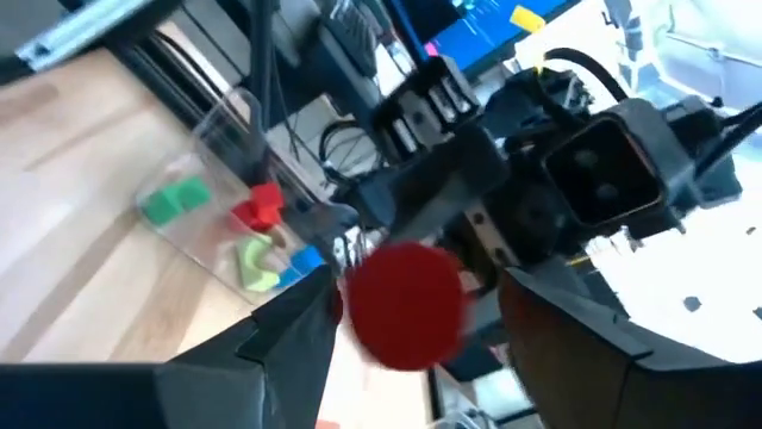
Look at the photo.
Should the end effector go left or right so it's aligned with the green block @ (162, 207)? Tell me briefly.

From what I can see, left.

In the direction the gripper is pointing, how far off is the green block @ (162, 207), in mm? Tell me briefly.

252 mm or so.

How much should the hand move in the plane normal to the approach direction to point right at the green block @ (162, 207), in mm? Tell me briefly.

You'd move 229 mm left and 67 mm down.

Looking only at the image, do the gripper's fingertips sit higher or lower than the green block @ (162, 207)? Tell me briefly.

In the image, the gripper's fingertips appear lower than the green block @ (162, 207).

